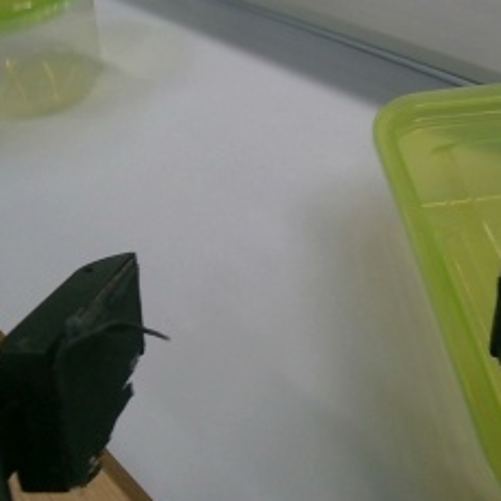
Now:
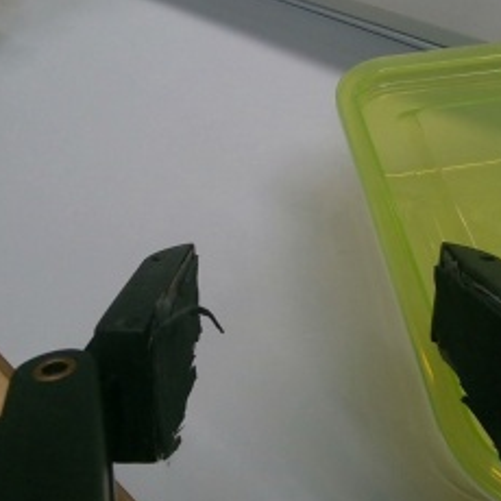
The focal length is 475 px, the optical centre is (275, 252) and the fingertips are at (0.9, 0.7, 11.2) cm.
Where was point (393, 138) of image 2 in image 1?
[428, 170]
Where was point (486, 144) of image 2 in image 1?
out of view
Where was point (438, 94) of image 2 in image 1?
[471, 129]
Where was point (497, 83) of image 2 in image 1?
out of view
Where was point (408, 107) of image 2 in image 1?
[442, 142]
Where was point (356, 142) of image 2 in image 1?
[393, 174]
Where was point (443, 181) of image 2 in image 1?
[475, 212]
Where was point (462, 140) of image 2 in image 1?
[492, 173]
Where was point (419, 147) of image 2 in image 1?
[452, 179]
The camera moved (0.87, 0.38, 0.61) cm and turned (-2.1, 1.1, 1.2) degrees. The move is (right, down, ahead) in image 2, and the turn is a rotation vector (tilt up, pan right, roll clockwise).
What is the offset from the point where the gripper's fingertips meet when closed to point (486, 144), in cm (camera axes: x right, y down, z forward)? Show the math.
Same point in image 1: out of view, so can't triangulate
Estimated depth ≈ 20.6 cm
Right of the camera = (x − centre x) × depth ÷ focal length = (486 − 275) × 20.6 ÷ 475 = 9.2 cm
Down from the camera = (y − centre y) × depth ÷ focal length = (144 − 252) × 20.6 ÷ 475 = -4.7 cm
Offset = (right, down, depth) − fingertips = (9.2, -4.7, 20.6) − (0.9, 0.7, 11.2) = (8.3, -5.4, 9.4) cm
Between the fingers? no
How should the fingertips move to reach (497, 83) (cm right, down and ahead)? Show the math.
Same point in image 1: out of view, so can't triangulate
Estimated depth ≈ 20.4 cm
Right of the camera = (x − centre x) × depth ÷ focal length = (497 − 275) × 20.4 ÷ 475 = 9.5 cm
Down from the camera = (y − centre y) × depth ÷ focal length = (83 − 252) × 20.4 ÷ 475 = -7.3 cm
Offset = (right, down, depth) − fingertips = (9.5, -7.3, 20.4) − (0.9, 0.7, 11.2) = (8.6, -8.0, 9.2) cm
Between the fingers? no
